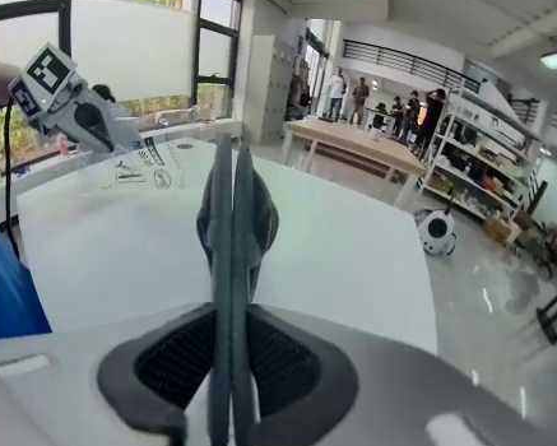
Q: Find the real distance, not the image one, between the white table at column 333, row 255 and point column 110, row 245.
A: Roughly 0.33 m.
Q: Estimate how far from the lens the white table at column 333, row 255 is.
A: Roughly 0.30 m.
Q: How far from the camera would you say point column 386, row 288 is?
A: Roughly 0.27 m.
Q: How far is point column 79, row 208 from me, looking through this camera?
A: Roughly 0.23 m.
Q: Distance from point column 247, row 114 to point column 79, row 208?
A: Roughly 3.43 m.
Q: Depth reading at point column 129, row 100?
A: Roughly 1.55 m.
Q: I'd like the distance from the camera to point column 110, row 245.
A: Roughly 0.20 m.
